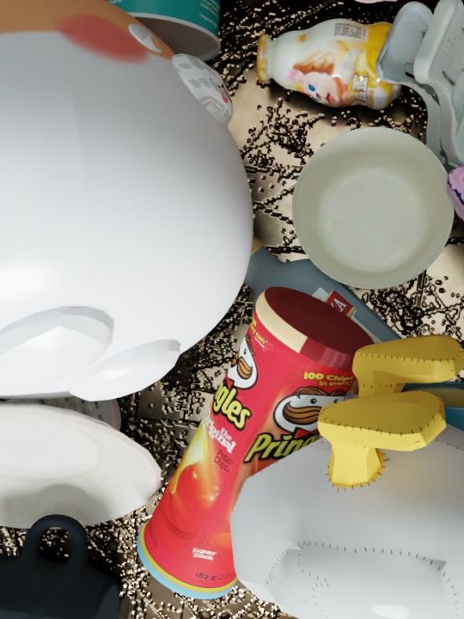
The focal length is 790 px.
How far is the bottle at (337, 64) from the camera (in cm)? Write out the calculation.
Opposite edges: (257, 76), (400, 85)
Actual size across the view ≈ 10.7 cm
Apparent size = √((400 − 257)² + (85 − 76)²) = 143 px
Distance from the camera = focal length × actual size ÷ apparent size = 790 × 10.7 ÷ 143 = 59.1 cm
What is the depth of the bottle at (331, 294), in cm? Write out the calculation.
Opposite edges: (247, 270), (399, 335)
Actual size across the view ≈ 12.6 cm
Apparent size = √((399 − 247)² + (335 − 270)²) = 165 px
Distance from the camera = focal length × actual size ÷ apparent size = 790 × 12.6 ÷ 165 = 60.3 cm
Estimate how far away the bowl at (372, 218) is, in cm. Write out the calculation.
Opposite edges: (292, 207), (454, 208)
Actual size across the view ≈ 12.1 cm
Apparent size = √((454 − 292)² + (208 − 207)²) = 162 px
Distance from the camera = focal length × actual size ÷ apparent size = 790 × 12.1 ÷ 162 = 59.0 cm
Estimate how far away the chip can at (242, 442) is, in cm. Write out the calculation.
Opposite edges: (324, 303), (177, 593)
Actual size across the view ≈ 22.8 cm
Apparent size = √((324 − 177)² + (593 − 303)²) = 325 px
Distance from the camera = focal length × actual size ÷ apparent size = 790 × 22.8 ÷ 325 = 55.4 cm
